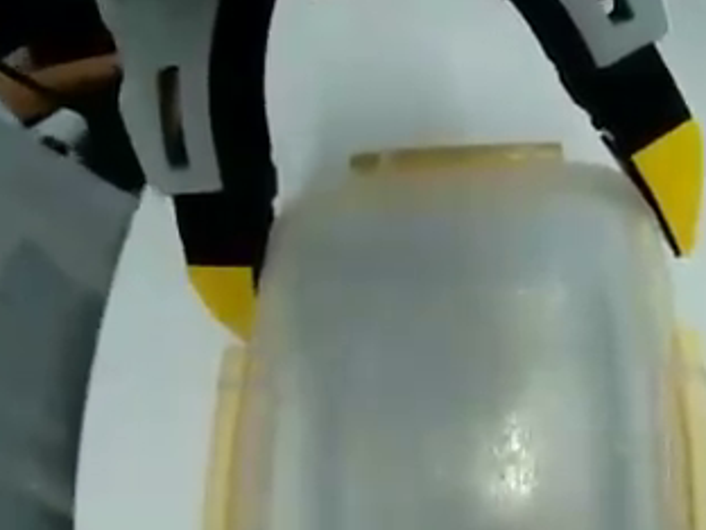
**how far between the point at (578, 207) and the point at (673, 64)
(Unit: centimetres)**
21.0

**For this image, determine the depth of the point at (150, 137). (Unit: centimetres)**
11.7

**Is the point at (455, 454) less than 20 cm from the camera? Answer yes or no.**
Yes

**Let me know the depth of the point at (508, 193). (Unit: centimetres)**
13.3

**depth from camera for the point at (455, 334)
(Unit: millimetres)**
118

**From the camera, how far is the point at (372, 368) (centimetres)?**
11.9

